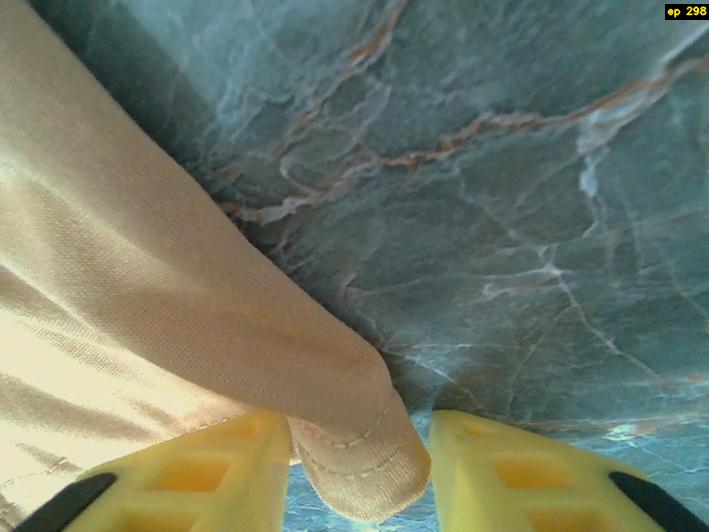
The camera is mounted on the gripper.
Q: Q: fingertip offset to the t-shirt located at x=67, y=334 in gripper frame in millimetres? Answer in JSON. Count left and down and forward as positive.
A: {"left_mm": 56, "down_mm": -24, "forward_mm": -1}
